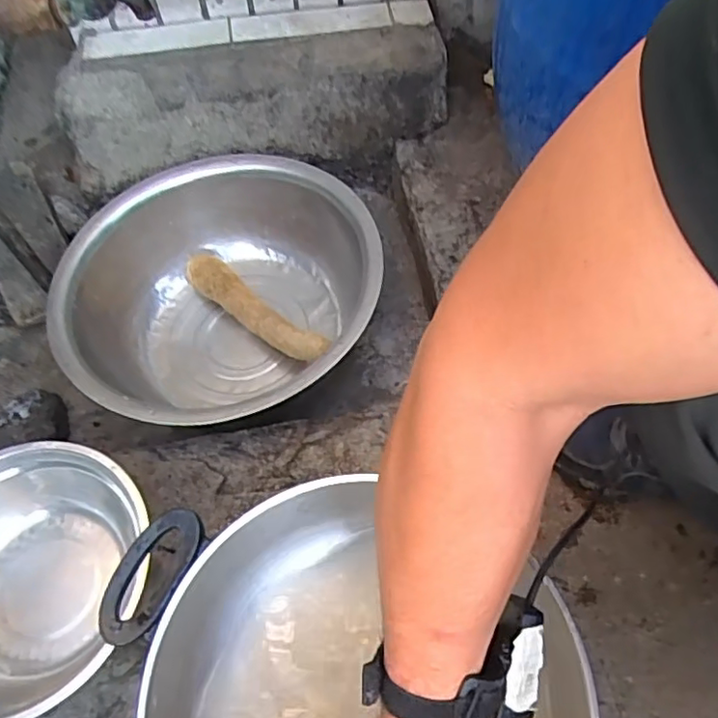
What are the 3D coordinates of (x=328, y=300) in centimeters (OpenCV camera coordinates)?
(-4.6, -8.8, 91.1)

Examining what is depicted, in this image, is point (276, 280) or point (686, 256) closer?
point (686, 256)

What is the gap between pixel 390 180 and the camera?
1.002m

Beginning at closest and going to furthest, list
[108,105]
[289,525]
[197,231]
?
1. [289,525]
2. [108,105]
3. [197,231]

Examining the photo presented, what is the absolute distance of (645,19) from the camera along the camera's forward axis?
517 millimetres

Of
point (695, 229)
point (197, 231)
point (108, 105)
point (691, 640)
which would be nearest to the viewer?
point (695, 229)

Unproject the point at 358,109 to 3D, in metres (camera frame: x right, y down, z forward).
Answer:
(-0.001, -0.368, 0.896)

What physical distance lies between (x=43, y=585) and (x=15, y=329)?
18.69 inches

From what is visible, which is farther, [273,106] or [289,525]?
[273,106]

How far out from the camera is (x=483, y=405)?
24.8 centimetres

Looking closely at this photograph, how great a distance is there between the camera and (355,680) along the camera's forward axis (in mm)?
479

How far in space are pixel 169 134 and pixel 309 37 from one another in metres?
0.252

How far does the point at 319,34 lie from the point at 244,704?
86.1 cm

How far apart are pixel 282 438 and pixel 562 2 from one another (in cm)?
52.4

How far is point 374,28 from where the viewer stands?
2.962 feet

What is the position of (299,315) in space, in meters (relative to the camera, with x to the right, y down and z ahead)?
(-0.088, -0.065, 0.903)

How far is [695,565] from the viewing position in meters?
0.605

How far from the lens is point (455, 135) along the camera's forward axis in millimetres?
952

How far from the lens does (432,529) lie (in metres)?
0.276

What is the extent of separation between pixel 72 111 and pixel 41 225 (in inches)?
7.33

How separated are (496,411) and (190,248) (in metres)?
0.794

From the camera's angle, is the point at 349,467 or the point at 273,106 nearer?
the point at 349,467

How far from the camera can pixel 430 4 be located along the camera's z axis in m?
0.914
